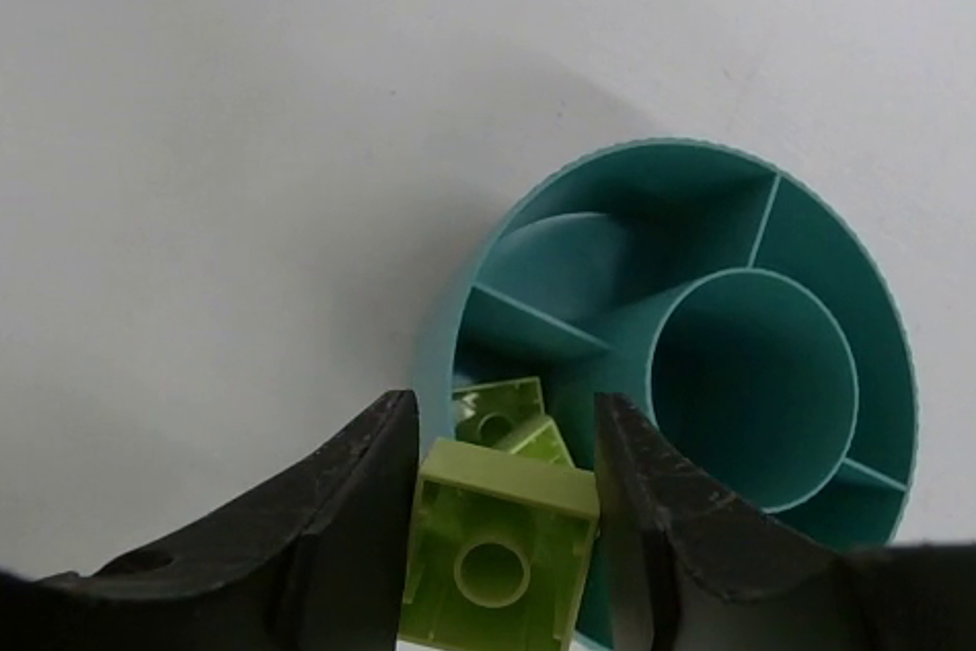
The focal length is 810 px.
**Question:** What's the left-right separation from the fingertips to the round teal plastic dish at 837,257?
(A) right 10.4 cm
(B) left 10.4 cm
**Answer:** (A)

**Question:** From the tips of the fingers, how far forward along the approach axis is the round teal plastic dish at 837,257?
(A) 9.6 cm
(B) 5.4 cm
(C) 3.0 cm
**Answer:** (A)

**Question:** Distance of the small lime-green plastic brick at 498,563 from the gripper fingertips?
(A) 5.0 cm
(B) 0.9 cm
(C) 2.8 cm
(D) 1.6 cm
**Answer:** (C)

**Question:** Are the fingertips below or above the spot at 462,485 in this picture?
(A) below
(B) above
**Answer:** (B)

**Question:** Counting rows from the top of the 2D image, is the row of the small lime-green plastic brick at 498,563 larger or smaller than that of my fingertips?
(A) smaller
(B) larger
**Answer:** (B)

